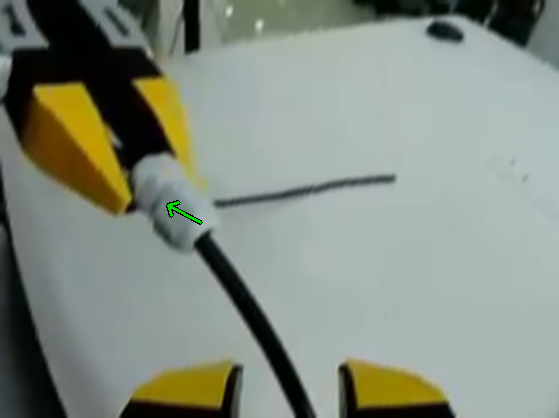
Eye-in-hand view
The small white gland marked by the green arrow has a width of 1.7 cm.
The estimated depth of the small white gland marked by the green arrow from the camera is 12.0 cm.
